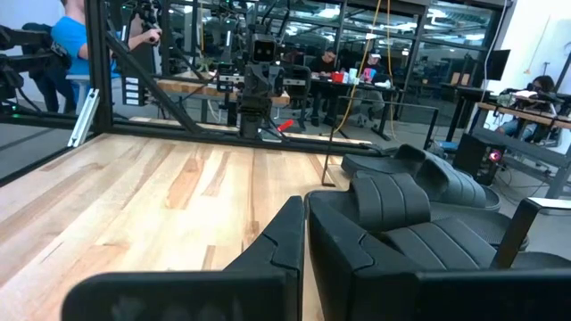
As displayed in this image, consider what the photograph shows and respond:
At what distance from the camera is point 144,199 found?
1.475ft

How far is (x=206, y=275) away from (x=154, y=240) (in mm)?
371

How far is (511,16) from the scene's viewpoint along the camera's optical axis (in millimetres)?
4102

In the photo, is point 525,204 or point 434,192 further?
point 434,192

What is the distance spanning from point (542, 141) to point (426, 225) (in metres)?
3.73

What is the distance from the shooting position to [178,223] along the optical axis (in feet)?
1.32

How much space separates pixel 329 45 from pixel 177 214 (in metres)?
4.60

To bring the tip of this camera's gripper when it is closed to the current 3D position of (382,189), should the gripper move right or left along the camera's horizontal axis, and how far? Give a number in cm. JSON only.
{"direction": "right", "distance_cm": 10.4}

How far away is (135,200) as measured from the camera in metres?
0.44

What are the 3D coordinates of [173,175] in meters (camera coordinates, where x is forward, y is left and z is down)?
(0.546, 0.207, 0.033)

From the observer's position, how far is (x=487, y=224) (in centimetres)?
35.7

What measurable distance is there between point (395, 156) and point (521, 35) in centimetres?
490.0

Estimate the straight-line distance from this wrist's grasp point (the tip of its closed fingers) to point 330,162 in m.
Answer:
0.63

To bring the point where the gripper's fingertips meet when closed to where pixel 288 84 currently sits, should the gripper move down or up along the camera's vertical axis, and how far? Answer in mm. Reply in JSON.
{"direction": "up", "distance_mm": 169}

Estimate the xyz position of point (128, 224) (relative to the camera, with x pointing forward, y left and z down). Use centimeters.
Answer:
(38.6, 20.7, 8.9)

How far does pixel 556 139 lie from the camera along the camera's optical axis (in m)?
2.92

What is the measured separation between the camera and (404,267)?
5.9 centimetres

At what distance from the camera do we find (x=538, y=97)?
9.961 ft

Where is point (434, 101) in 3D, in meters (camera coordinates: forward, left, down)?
(4.720, -2.462, -0.923)

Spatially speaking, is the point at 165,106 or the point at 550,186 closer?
the point at 165,106

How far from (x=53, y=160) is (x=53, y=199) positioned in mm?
156

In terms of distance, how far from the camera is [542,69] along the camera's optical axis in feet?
12.48

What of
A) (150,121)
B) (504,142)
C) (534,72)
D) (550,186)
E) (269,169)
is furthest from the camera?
(534,72)

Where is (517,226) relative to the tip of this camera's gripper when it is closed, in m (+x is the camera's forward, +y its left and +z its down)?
(0.058, -0.125, 0.021)

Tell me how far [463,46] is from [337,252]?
18.326 feet

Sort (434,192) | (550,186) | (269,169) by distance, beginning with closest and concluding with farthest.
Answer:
(434,192), (269,169), (550,186)
